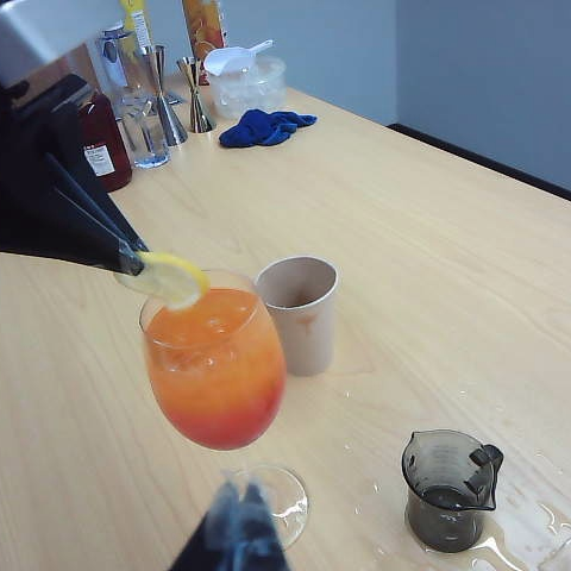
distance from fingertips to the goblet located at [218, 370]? approximately 18.1 centimeters
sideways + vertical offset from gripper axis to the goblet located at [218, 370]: left by 3.2 centimeters / down by 9.9 centimeters
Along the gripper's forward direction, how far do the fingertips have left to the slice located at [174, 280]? approximately 18.8 centimeters
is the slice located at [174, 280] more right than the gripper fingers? no
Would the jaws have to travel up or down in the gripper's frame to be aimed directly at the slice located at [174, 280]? down
